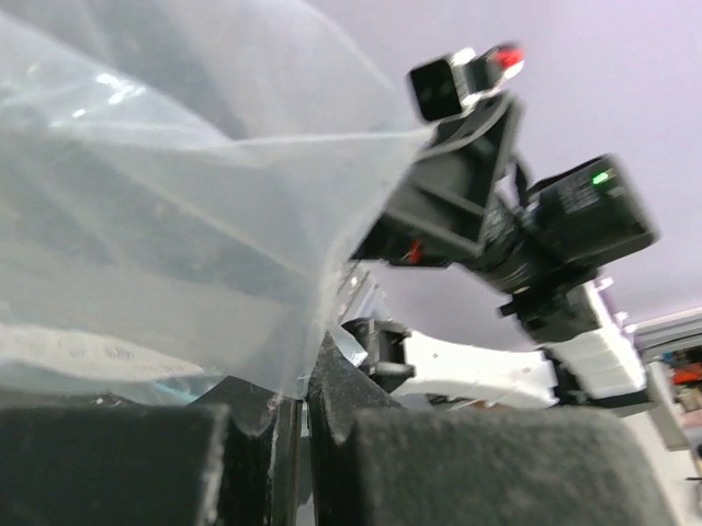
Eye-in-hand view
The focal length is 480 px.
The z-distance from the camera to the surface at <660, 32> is 0.56 m.
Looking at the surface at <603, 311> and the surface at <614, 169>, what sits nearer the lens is the surface at <614, 169>.
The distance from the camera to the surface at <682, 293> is 0.71 m.
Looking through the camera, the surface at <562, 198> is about 0.32 m away.
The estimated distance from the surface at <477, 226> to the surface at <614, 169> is 0.11 m.
